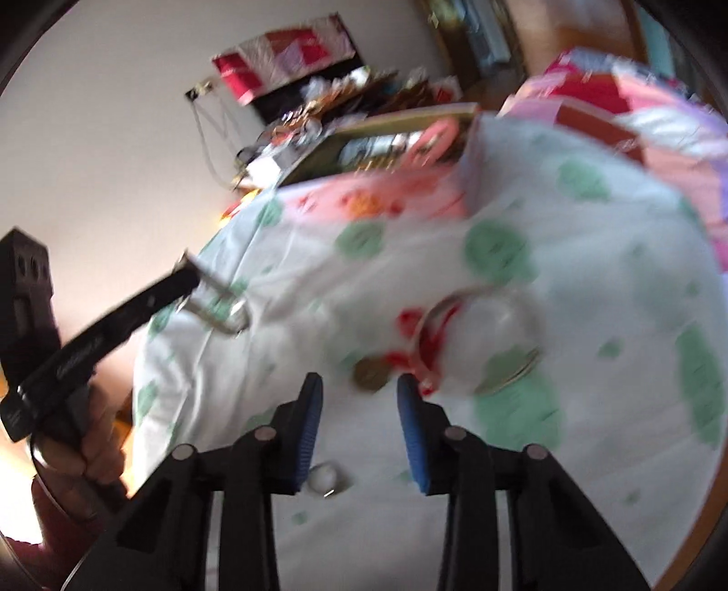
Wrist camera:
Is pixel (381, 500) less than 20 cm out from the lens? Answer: yes
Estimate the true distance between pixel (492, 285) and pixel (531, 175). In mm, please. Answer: Roughly 134 mm.
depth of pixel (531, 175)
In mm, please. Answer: Looks like 189 mm.
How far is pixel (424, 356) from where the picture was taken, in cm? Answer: Looks like 14.6 cm.
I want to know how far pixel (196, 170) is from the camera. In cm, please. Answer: About 117.3 cm.
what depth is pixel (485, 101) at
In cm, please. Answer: Its depth is about 184.4 cm.
